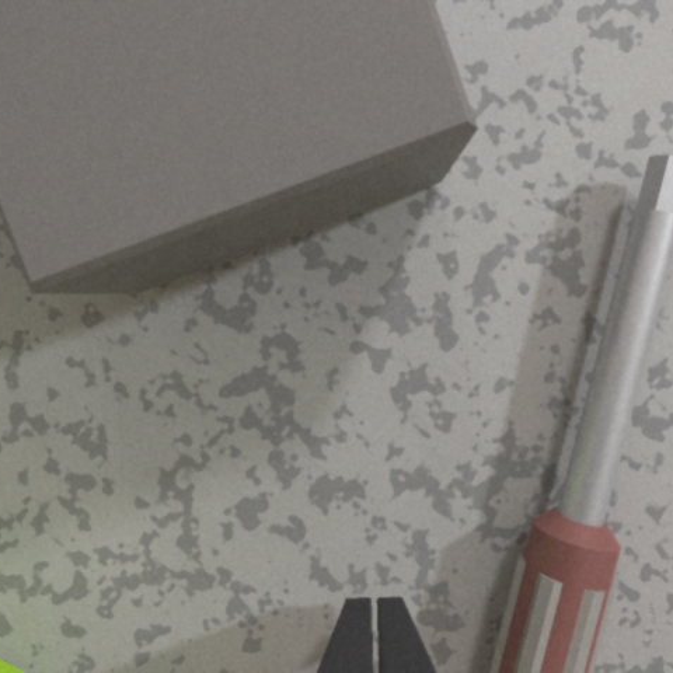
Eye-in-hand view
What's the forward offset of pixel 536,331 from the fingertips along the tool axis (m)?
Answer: 0.007 m
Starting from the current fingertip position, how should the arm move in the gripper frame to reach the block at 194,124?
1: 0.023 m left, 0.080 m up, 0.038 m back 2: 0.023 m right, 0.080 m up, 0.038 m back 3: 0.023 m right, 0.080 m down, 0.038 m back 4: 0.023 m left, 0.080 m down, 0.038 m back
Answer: 1
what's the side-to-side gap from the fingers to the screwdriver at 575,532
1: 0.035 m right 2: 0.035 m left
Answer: 1
